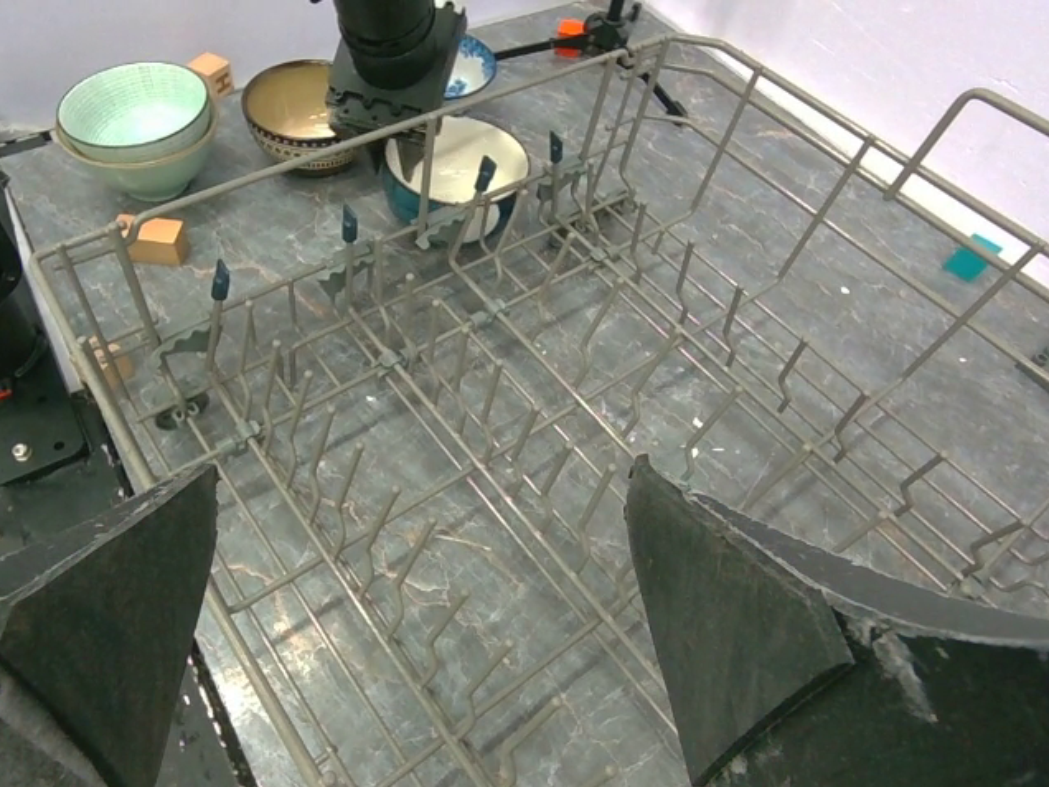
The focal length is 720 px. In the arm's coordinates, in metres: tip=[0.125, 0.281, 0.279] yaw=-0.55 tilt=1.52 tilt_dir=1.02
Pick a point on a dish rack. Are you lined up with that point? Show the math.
Dish rack: at (419, 386)
Spot straight below the gripper: (395, 737)
Gap right in the picture ≈ 0.011 m
Gap up in the picture ≈ 0.225 m
Picture right, in the arm's axes = (cos(yaw), sin(yaw)) = (cos(-0.55), sin(-0.55)) = (0.853, -0.523)
Picture up, in the arm's axes = (-sin(yaw), cos(yaw)) = (0.523, 0.853)
Move = gap right × picture right + gap up × picture up = 0.011 × (0.853, -0.523) + 0.225 × (0.523, 0.853) = (0.127, 0.186) m
Target = tip + move = (0.125, 0.281) + (0.127, 0.186) = (0.252, 0.467) m
Distance to move = √(0.127² + 0.186²) = 0.225 m
Lined up (within 0.02 m)? 0.225 ≥ 0.02, so no
